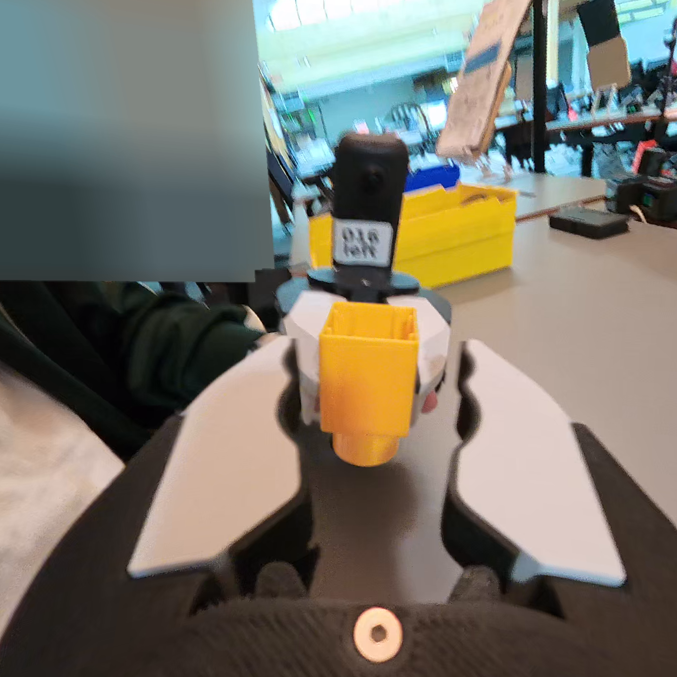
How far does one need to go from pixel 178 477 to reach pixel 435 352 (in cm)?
11.4

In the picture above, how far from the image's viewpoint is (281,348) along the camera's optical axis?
12.2 cm

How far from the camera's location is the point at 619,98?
2619 millimetres

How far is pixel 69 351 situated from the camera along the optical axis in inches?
12.39

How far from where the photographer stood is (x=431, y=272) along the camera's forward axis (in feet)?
1.800

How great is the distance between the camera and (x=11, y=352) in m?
0.259

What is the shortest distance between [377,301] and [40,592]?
20.0cm

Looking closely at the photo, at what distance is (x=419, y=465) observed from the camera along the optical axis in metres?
0.271

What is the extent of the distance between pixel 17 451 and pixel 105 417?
62 millimetres

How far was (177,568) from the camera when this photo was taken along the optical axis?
2.46 inches

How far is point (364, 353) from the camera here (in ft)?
0.405

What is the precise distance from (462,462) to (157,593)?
0.057 meters

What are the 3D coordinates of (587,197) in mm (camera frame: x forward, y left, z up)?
(778, -522, 289)

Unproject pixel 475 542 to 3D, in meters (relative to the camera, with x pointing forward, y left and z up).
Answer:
(0.066, -0.025, -0.037)

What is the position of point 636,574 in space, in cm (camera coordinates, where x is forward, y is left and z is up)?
(5.5, -4.7, -3.7)

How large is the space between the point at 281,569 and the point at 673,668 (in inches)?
2.17

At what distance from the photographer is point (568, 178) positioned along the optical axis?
98.8 cm
